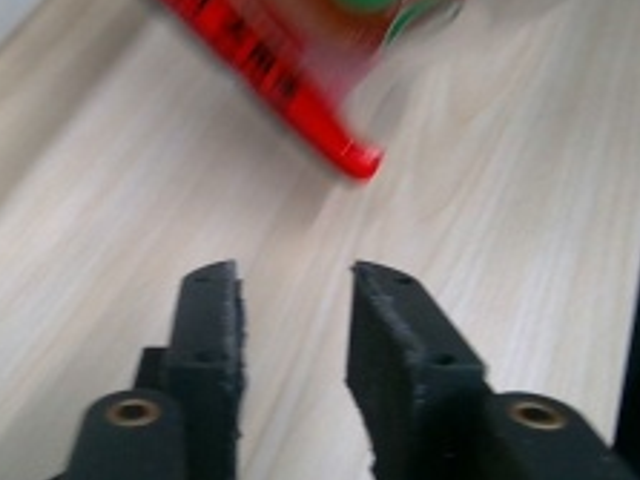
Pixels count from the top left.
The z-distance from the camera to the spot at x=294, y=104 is 14 cm.
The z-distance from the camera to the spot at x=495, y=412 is 7 cm.
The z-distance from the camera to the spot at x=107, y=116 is 17 cm.
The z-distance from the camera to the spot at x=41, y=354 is 14 cm.
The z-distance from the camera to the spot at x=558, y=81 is 24 cm.
